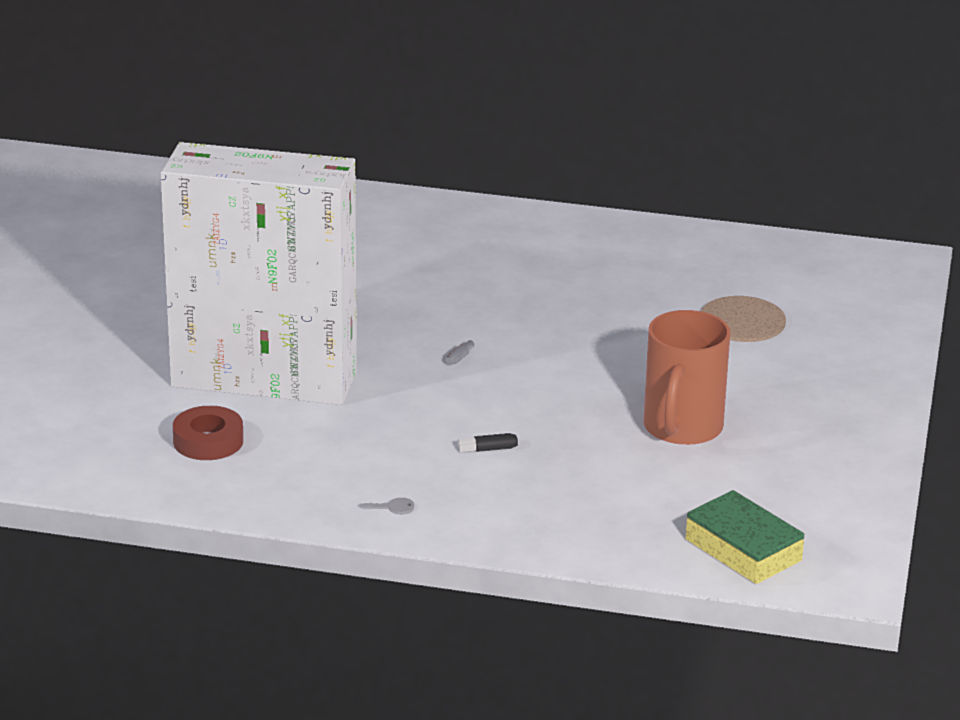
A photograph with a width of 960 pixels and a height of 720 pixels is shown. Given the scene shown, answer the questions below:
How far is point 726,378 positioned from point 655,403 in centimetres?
6.9

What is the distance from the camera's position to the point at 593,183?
469.8 centimetres

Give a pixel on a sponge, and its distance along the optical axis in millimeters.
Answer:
[745, 536], 2325 millimeters

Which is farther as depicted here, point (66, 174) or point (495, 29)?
point (495, 29)

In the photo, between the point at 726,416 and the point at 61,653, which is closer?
the point at 726,416

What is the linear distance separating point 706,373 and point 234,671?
122.7 cm

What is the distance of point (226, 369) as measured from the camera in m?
2.553

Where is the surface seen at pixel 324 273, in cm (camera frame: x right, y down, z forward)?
(-14.2, -7.9, 248.2)

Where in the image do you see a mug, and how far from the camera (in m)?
(686, 376), 2.465 m

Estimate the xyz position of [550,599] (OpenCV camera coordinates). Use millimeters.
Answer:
(60, 205, 2334)

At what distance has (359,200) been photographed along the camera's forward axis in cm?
290.6

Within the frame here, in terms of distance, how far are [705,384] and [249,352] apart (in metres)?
0.425

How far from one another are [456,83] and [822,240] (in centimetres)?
225.8

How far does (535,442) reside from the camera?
2502 millimetres

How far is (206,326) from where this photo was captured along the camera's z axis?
2533 mm

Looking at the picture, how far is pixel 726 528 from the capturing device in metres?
2.335

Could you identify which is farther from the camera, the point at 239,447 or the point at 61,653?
the point at 61,653

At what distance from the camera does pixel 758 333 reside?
2.671 m

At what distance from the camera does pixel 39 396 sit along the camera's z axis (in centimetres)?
255.6
